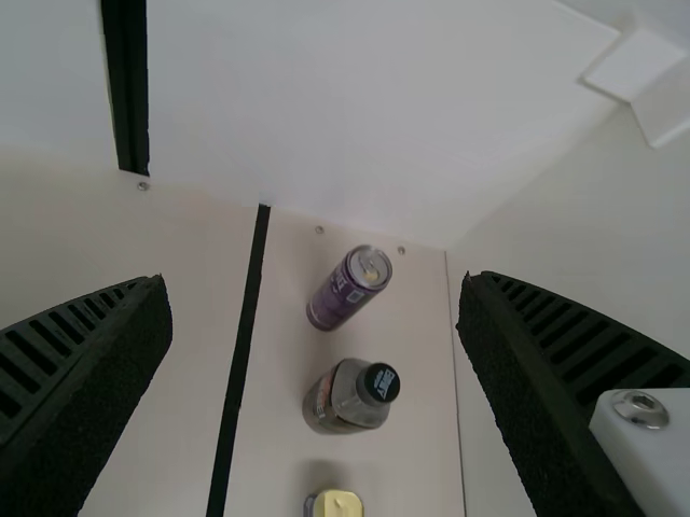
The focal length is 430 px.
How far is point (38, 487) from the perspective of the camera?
62 mm

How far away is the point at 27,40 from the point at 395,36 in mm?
363

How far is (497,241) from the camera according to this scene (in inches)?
24.03

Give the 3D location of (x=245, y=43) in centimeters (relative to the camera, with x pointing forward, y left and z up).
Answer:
(41.2, 9.8, 21.0)

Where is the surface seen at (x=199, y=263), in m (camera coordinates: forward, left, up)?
(0.560, 0.193, -0.007)

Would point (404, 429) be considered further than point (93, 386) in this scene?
Yes

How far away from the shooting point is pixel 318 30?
398 millimetres

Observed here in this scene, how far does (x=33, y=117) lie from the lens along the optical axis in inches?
19.84

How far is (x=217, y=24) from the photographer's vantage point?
395 millimetres

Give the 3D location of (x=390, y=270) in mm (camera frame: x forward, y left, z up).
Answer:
(480, -51, -15)

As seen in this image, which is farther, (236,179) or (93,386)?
(236,179)

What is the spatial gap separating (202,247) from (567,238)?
46.0 centimetres

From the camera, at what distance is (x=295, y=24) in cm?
39.3

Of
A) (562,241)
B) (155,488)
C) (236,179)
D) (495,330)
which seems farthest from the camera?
(236,179)

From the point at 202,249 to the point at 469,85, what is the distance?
15.22 inches

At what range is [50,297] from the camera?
0.48m

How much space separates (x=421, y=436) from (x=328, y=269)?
263 millimetres

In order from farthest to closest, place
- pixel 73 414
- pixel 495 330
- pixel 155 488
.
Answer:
pixel 155 488 > pixel 495 330 > pixel 73 414

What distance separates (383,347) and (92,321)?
0.54m

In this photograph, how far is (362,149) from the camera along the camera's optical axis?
1.748ft

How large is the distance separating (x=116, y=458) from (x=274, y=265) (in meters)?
0.29

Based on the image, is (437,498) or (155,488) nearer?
(155,488)

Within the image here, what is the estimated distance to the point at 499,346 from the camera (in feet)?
0.29
